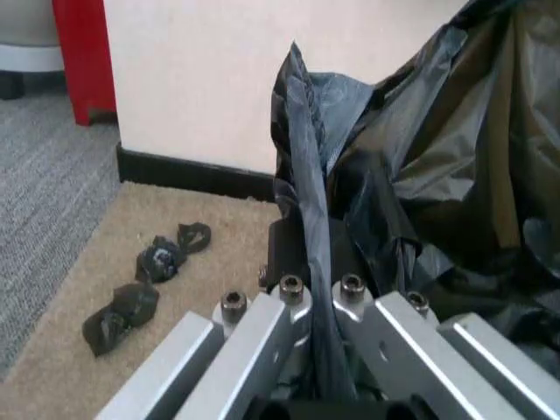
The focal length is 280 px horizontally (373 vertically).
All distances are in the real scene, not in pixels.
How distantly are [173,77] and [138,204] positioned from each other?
0.640 ft

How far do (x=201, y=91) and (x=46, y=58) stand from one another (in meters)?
0.499

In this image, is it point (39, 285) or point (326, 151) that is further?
point (39, 285)

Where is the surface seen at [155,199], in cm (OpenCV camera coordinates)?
(-24.7, -2.0, 57.0)

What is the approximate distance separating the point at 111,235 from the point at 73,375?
0.647 feet

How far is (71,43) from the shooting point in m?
0.621

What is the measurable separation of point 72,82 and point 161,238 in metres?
0.416

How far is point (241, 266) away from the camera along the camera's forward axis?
498 mm

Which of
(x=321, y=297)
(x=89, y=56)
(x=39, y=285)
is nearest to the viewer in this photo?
(x=321, y=297)

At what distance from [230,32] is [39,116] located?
0.563m

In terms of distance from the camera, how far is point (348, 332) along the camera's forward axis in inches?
3.72

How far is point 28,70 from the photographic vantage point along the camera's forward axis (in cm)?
71.0

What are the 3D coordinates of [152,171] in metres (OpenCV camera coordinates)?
(-0.258, -0.063, 0.584)

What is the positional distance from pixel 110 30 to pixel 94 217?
247mm

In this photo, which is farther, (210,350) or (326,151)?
(326,151)

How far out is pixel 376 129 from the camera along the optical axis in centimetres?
15.6

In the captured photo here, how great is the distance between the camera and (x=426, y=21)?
1.525 ft

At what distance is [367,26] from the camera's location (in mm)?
470

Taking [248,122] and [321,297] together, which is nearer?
[321,297]

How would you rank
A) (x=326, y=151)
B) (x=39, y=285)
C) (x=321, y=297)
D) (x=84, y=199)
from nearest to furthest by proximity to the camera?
1. (x=321, y=297)
2. (x=326, y=151)
3. (x=39, y=285)
4. (x=84, y=199)

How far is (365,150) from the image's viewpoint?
0.156 metres

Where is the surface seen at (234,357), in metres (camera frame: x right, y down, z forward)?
(-0.011, 0.027, 0.069)

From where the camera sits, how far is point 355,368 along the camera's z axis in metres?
0.096
